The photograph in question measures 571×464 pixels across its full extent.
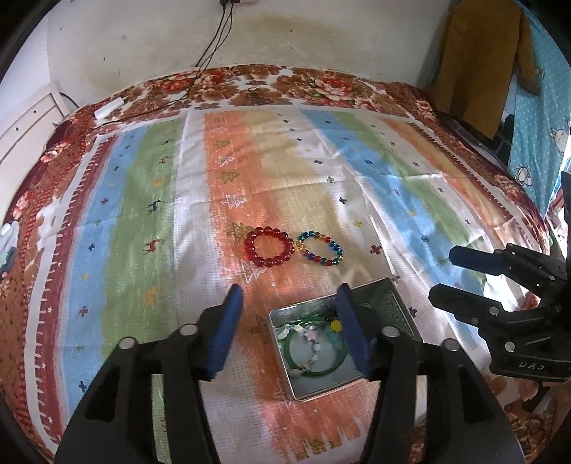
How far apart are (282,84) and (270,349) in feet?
3.013

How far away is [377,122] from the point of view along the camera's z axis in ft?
2.299

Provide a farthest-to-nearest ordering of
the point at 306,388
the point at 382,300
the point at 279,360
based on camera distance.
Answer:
the point at 382,300, the point at 306,388, the point at 279,360

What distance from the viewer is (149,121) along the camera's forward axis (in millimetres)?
526

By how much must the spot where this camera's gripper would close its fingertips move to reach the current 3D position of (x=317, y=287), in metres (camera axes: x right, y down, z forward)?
(0.036, 0.033, 0.148)

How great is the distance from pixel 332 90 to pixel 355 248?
0.791m

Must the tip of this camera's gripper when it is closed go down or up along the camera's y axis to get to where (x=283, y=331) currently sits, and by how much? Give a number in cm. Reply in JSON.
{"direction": "down", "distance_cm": 7.5}

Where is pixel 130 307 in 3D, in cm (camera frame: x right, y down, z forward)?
(-20.6, 9.3, 21.8)

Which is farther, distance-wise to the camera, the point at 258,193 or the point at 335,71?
the point at 335,71

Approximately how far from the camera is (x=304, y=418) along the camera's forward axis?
17.1cm

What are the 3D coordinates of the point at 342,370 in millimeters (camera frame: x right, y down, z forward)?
(60, 154, 211)

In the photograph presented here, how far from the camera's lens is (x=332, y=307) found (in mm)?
230

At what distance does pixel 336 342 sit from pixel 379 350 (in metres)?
0.183

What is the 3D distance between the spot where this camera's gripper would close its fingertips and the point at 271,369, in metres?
0.137

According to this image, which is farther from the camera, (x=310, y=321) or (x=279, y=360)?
(x=310, y=321)

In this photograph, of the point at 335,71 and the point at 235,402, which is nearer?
the point at 235,402

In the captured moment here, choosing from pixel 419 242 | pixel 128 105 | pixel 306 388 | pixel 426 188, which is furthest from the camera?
pixel 128 105

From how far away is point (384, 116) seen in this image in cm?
77.5

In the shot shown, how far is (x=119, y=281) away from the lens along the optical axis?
0.237 m

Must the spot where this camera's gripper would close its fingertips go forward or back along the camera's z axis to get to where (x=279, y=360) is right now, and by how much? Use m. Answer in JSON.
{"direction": "forward", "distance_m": 0.036}

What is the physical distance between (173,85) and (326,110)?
642 mm

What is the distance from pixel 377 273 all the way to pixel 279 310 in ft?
0.566

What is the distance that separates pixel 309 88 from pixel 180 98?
1.706 feet

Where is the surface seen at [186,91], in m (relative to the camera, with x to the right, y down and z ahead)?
(-0.400, -0.561, 0.647)

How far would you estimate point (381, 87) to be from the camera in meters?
0.861

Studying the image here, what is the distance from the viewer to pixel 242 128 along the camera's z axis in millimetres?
519

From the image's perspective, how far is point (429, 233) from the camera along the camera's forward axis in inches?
14.52
